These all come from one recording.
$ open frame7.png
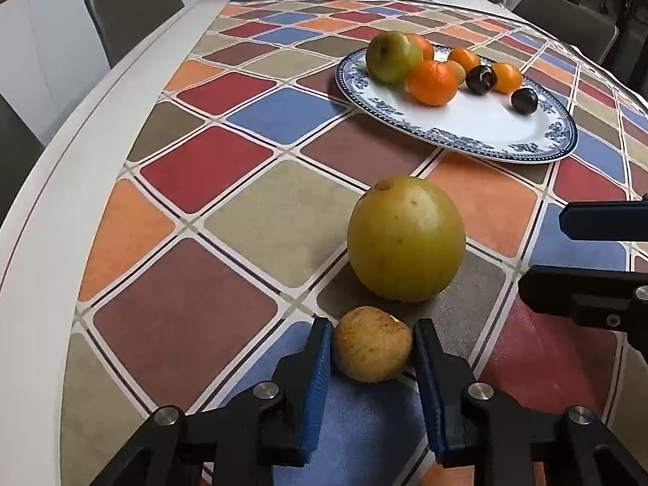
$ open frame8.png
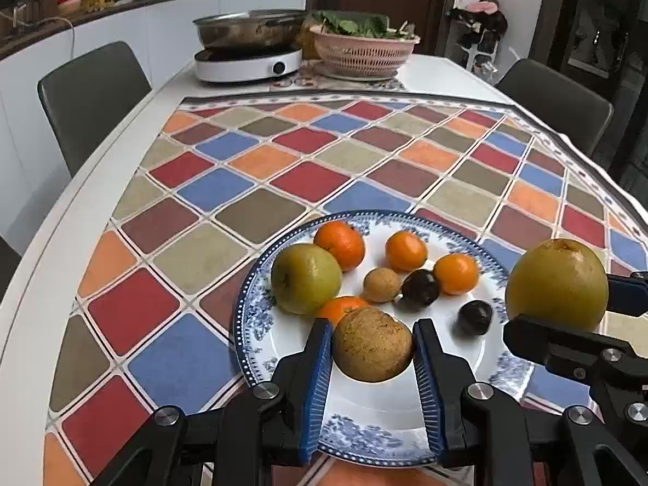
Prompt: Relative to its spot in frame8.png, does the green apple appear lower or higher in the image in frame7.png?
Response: higher

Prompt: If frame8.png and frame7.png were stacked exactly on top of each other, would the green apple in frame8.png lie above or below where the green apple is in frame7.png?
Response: below

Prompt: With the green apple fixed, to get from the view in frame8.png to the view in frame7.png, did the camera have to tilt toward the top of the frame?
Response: no

